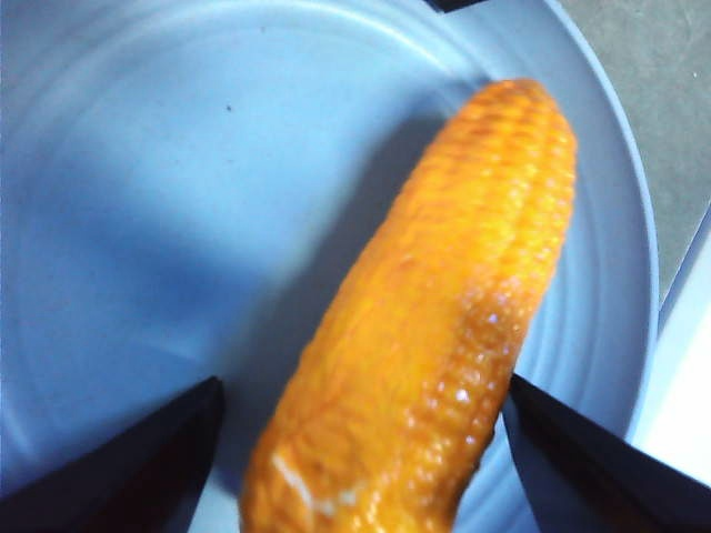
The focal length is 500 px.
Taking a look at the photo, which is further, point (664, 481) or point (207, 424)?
point (207, 424)

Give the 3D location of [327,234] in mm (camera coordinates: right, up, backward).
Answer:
(-11, 9, -144)

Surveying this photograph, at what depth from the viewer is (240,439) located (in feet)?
0.436

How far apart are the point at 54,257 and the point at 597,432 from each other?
0.121 metres

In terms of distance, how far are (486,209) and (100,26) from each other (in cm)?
10.1

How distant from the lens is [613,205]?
19.8cm

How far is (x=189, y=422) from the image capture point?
0.102 metres

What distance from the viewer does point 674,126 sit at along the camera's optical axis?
1.021 ft

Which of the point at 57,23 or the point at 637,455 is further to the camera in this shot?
the point at 57,23

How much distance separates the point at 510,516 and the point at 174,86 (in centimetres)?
16.3

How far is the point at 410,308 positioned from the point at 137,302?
68 mm

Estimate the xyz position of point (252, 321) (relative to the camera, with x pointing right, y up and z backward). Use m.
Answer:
(-0.030, -0.015, -0.137)

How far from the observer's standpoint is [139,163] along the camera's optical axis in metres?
0.125

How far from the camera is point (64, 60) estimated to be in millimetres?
118

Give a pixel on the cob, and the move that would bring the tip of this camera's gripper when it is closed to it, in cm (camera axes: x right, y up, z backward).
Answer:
(364, 383), offset (-0.1, 0.6, 2.2)

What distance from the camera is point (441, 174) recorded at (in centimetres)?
12.5

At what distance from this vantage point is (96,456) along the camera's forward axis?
0.085 metres

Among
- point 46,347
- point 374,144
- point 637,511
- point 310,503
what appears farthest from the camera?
point 374,144
